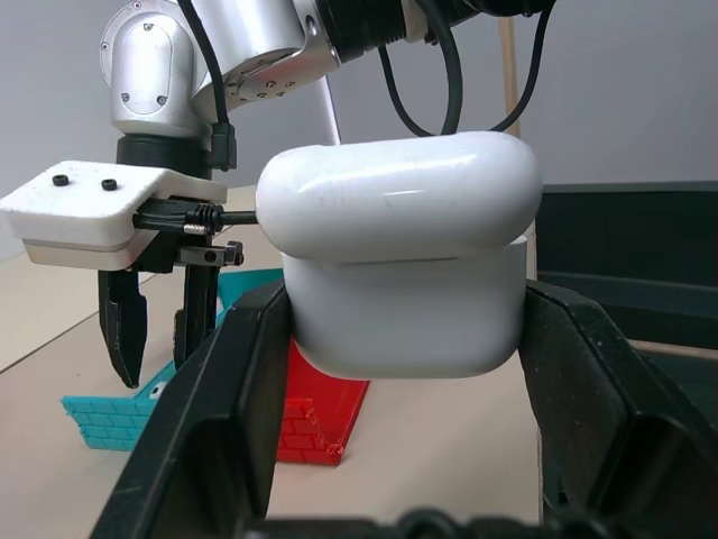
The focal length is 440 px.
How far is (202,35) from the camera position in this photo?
197mm

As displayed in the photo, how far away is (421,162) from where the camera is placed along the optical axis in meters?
0.071

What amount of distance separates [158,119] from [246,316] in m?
0.165

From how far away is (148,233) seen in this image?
0.171m

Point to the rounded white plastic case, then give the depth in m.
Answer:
(403, 276), 0.085 m

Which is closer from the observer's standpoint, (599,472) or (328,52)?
(599,472)

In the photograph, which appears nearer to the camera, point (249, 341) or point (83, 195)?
point (249, 341)

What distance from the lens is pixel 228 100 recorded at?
0.237 metres

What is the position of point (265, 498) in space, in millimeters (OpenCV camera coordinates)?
(-15, 37, 71)

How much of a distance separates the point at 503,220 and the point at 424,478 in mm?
136

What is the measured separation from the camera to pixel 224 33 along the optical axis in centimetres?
20.4

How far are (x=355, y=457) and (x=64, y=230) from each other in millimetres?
143

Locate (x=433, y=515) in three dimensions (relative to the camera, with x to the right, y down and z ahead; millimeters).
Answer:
(12, 38, 68)

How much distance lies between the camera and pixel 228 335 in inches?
2.82

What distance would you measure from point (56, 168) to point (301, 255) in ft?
0.476

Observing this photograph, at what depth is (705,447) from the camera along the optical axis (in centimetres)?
5.5

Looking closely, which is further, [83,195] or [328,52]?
[328,52]

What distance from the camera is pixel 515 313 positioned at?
86mm
